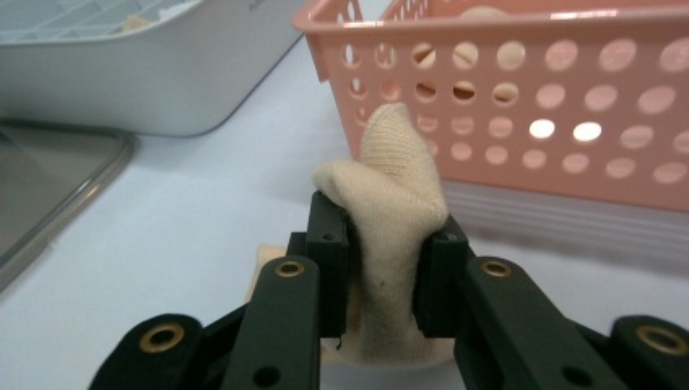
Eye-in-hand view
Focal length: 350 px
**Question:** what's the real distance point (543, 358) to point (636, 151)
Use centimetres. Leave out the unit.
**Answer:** 12

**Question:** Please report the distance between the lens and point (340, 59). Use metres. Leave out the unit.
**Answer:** 0.15

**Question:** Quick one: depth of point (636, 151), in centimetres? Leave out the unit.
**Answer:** 13

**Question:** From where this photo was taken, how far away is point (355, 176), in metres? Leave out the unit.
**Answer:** 0.09

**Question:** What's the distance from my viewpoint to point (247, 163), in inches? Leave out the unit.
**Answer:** 9

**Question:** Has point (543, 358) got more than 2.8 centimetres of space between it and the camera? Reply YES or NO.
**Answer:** YES

